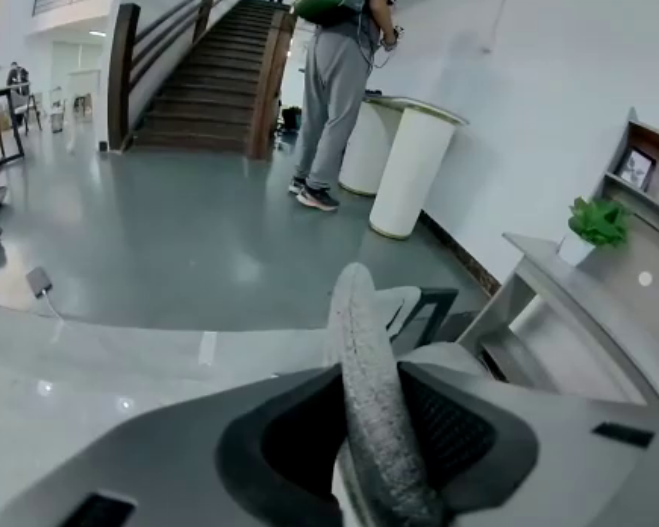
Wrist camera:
In this picture, how far from the camera is the white round stand at (x=406, y=165)? Reply in plain English.
=> Relative to the camera, the white round stand at (x=406, y=165) sits at a depth of 1.03m.
Compute the depth of point (x=406, y=49) in camera coordinates. Reply in plain English.
=> In this image, the depth of point (x=406, y=49) is roughly 1.64m.
Determine whether the thin backrest at (x=371, y=376) is located at a distance greater than 0.2m from the camera.
=> Nope.
Report the depth value at the staircase at (x=209, y=73). Reply in plain English.
=> In this image, the depth of the staircase at (x=209, y=73) is roughly 2.15m.
Compute the depth of point (x=220, y=121) in camera coordinates. Reply in plain English.
=> The depth at point (x=220, y=121) is 2.01m.
